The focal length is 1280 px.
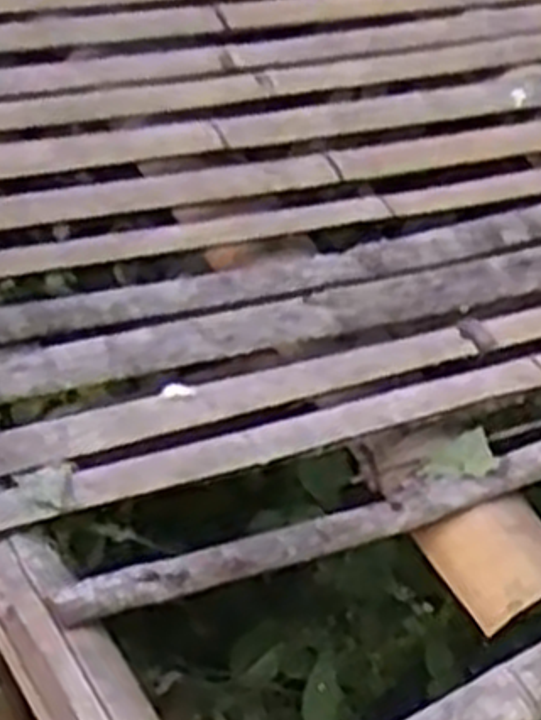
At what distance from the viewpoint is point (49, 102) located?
3.480 ft

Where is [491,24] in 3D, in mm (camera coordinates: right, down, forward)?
(207, -313, 1213)

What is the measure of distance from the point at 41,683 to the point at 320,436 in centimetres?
25.1

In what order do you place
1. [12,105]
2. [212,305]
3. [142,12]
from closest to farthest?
[212,305] < [12,105] < [142,12]

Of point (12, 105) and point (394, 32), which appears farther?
point (394, 32)

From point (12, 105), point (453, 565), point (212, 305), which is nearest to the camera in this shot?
point (453, 565)

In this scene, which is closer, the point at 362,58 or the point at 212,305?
the point at 212,305

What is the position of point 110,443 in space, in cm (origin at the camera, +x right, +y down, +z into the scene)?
(-10.0, 5.3, 81.5)

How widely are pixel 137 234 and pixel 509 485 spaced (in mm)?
330

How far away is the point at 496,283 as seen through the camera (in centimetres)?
97.7

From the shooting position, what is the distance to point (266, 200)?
101.6 centimetres

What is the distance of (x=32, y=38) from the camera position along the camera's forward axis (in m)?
1.109

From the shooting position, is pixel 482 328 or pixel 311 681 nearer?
pixel 482 328

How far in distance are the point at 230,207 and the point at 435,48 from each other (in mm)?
313

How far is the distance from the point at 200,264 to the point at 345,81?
0.279 m

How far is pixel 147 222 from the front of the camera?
0.979 m

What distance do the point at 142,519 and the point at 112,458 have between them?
0.139 ft

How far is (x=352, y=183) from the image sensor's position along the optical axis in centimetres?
103.8

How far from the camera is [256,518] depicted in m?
0.854

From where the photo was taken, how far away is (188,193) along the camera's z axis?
100.9 cm

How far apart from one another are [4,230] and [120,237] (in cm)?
8.3

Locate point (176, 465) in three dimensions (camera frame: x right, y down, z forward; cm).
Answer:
(-5.8, 6.7, 80.7)

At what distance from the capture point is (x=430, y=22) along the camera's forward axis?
1.219m
